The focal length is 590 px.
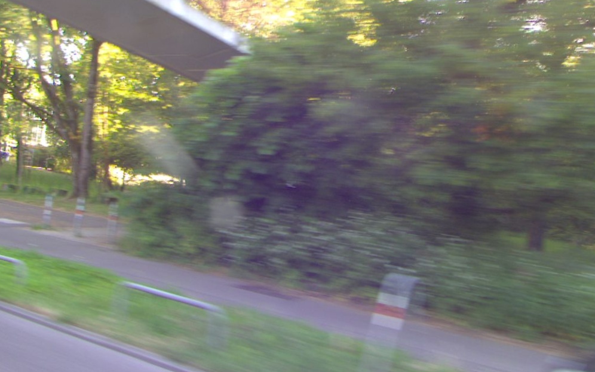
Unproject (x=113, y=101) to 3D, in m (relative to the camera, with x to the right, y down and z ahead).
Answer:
(-8.54, -3.75, 27.54)

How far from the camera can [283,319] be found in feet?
24.0

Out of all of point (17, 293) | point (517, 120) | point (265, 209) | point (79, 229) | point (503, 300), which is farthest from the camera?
point (79, 229)

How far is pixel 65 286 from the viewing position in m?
7.99

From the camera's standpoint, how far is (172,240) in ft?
40.2

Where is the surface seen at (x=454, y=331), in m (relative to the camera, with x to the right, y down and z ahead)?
(2.30, 2.04, 8.50)

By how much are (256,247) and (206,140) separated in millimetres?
2075

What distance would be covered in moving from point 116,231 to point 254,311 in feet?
33.5

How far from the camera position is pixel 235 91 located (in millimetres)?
10797

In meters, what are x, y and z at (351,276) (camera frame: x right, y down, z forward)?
(0.91, 1.47, 9.78)

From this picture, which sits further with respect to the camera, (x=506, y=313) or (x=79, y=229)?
(x=79, y=229)

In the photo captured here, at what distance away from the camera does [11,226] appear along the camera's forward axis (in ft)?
50.7

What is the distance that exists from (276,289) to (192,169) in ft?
12.3

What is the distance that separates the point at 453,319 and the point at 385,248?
5.05ft

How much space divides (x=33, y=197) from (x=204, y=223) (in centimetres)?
1722

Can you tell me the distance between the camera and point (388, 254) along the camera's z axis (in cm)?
946

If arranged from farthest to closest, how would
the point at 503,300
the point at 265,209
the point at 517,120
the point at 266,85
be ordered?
the point at 265,209 → the point at 266,85 → the point at 503,300 → the point at 517,120

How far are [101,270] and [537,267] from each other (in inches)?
273

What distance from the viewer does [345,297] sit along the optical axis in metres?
9.91

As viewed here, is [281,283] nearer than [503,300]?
No

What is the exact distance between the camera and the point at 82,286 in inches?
334

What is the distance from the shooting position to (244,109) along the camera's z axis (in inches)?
429
